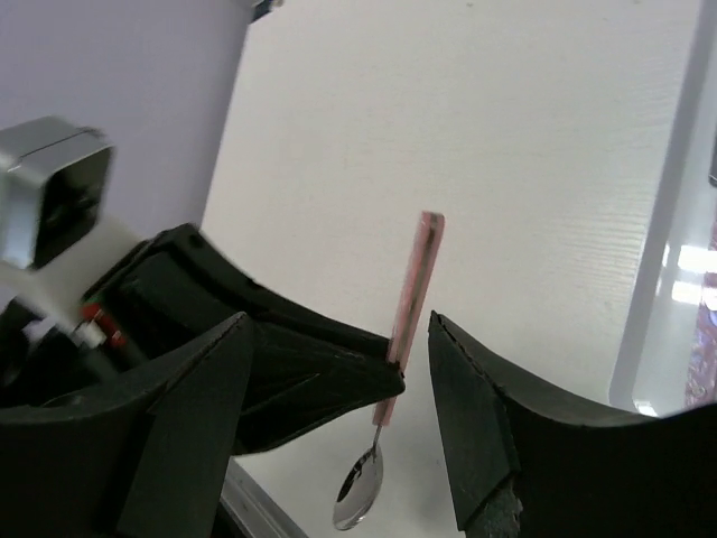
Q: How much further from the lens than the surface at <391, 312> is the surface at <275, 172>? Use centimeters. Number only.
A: 21.1
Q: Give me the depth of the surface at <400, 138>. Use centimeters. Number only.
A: 43.6
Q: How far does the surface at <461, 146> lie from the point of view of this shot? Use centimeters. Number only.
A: 37.9
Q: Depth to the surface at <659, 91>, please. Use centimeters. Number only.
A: 27.1
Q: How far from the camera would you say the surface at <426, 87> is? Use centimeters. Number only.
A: 42.2
